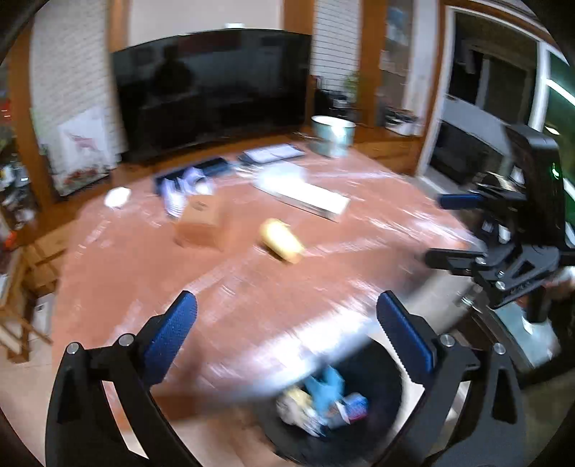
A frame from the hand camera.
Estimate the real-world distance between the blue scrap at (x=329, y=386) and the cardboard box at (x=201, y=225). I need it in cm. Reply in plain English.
Best guess: 39 centimetres.
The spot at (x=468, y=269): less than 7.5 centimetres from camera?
Nope
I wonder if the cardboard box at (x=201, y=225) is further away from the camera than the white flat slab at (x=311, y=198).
Nope
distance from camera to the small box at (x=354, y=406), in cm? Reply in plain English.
I'd estimate 30 centimetres.
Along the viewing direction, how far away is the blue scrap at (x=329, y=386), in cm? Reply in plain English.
It's 36 centimetres away.
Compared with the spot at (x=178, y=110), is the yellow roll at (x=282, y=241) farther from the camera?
Nope
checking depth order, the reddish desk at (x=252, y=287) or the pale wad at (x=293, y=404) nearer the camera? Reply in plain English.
The reddish desk is closer.
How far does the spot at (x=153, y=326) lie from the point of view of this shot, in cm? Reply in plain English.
About 7 centimetres from the camera.
